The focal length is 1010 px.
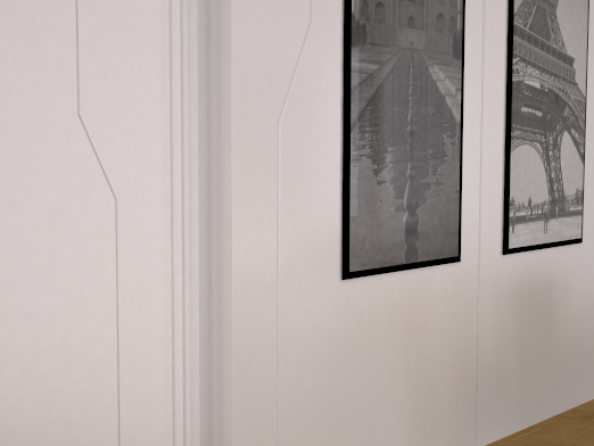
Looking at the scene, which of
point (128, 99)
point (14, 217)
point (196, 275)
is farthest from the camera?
point (196, 275)

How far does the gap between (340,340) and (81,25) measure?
1481 millimetres

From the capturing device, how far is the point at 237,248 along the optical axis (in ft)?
11.1

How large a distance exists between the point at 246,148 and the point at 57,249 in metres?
0.70

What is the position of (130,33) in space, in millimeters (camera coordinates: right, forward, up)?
(-514, 3211, 589)

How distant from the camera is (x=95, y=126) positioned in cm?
314

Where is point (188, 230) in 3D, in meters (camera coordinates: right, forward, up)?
(-0.36, 3.38, -0.02)

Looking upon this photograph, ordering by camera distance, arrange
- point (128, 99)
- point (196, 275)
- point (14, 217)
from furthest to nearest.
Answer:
point (196, 275) > point (128, 99) > point (14, 217)

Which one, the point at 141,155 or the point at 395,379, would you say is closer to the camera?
the point at 141,155

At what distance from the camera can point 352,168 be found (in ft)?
12.3

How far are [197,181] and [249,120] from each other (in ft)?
0.91

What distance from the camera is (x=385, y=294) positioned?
13.0ft

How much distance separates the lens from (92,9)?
122 inches

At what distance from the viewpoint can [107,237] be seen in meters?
3.19

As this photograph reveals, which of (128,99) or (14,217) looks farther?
(128,99)

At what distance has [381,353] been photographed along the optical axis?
3973 millimetres

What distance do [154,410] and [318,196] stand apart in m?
0.94

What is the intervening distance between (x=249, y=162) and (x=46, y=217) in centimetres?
70

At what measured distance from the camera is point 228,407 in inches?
134

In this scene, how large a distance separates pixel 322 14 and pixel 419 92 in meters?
0.62

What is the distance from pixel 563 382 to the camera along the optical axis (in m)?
5.12

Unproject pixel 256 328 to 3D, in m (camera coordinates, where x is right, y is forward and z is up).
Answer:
(-0.14, 3.46, -0.36)

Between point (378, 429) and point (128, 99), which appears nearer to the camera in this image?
point (128, 99)
